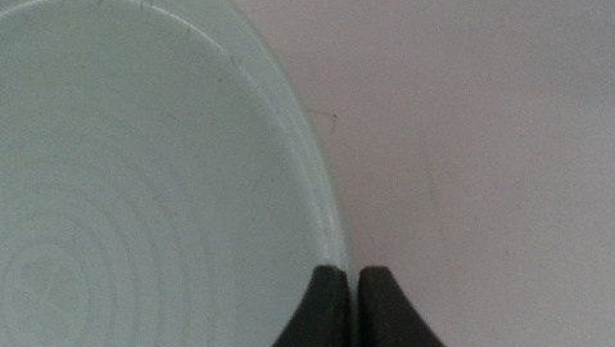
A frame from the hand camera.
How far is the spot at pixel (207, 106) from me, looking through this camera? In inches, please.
5.5 inches
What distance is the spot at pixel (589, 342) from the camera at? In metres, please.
0.169 metres
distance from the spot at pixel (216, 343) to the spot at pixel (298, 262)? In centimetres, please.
2.8 centimetres
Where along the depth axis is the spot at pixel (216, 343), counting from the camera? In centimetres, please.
13.6 centimetres
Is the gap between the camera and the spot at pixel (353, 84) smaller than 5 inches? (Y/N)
N
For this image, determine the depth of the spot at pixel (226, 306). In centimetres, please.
13.6 centimetres
